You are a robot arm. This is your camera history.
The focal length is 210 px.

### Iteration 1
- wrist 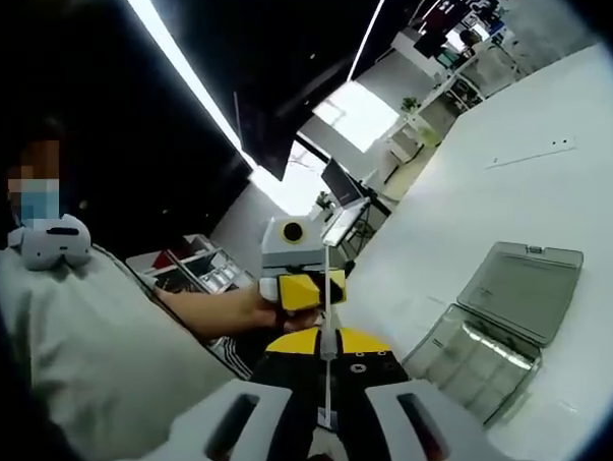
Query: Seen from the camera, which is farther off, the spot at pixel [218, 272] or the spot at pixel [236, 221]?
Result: spot at pixel [236, 221]

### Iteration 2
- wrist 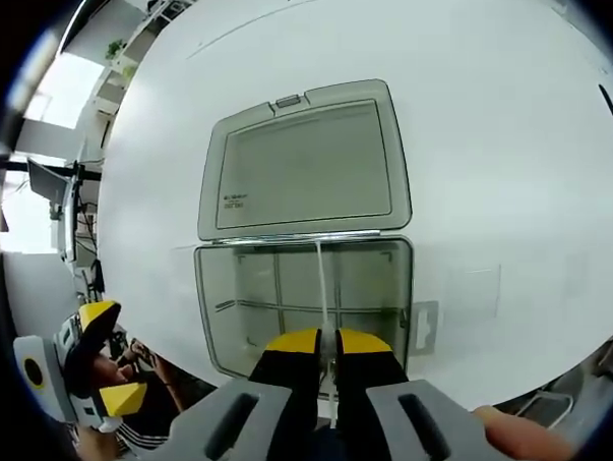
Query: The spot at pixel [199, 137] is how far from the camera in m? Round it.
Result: 0.2
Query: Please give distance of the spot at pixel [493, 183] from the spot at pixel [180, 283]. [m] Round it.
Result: 0.4
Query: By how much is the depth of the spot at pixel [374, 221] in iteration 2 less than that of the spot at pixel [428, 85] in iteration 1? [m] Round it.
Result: 3.8
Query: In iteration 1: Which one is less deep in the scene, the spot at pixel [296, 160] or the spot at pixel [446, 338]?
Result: spot at pixel [446, 338]
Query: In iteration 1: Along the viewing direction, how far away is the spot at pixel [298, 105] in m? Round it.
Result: 3.8
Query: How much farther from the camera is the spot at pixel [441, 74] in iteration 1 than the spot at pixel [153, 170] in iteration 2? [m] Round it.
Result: 2.4
